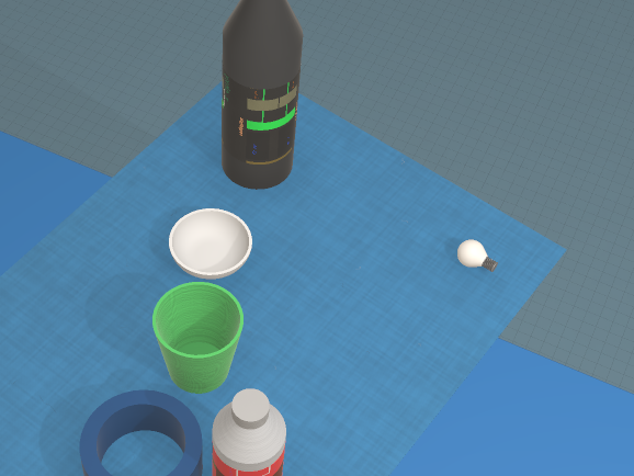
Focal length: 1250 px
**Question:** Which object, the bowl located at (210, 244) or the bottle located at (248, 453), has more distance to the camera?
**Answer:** The bowl

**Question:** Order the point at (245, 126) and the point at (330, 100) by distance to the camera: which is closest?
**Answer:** The point at (245, 126)

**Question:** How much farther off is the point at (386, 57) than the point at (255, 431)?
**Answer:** ~1.31 metres

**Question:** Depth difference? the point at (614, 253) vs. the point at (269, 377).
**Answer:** ~0.90 metres

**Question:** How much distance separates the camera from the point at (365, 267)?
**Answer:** ~1.25 metres

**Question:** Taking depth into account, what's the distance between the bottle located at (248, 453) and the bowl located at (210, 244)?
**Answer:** ~0.30 metres

